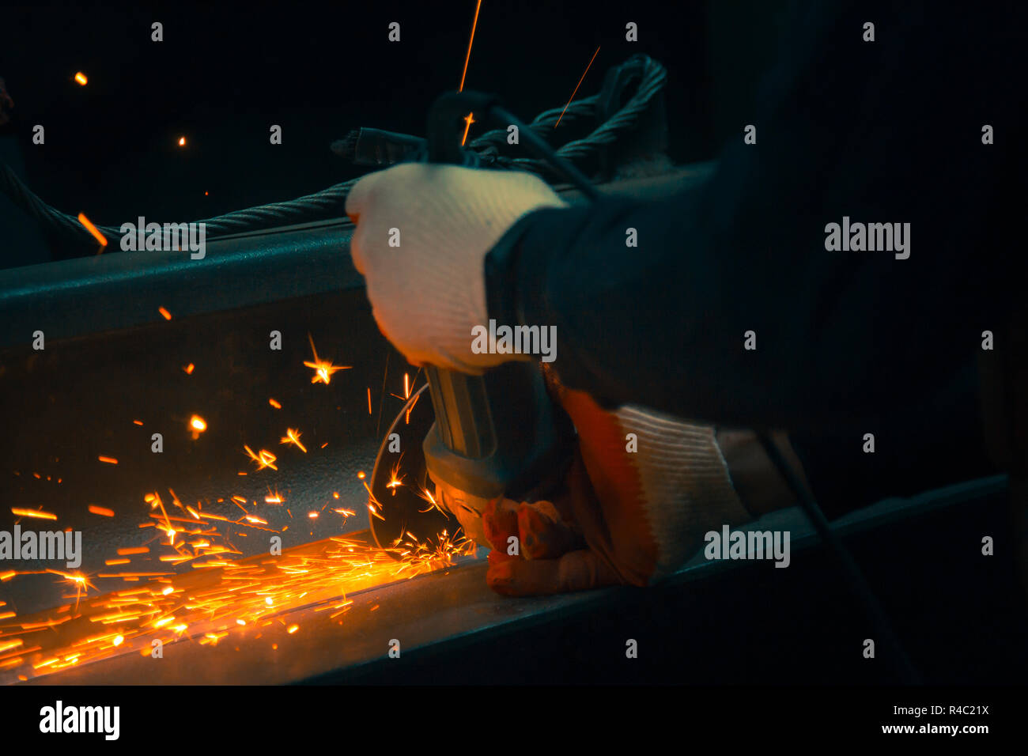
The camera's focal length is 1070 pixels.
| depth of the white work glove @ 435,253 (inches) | 20.1 |
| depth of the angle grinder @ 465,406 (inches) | 25.4 |
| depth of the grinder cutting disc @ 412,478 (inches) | 29.8 |
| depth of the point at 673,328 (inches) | 17.3 |
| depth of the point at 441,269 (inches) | 20.0 |
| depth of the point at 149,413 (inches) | 32.3 |
